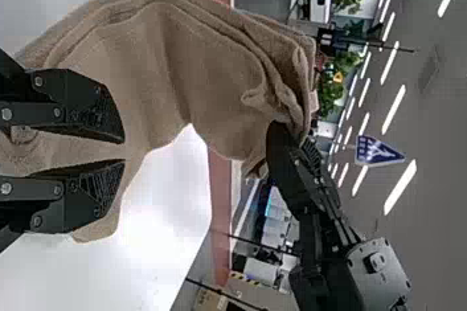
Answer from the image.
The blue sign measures 0.5 meters across.
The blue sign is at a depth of 3.0 meters.
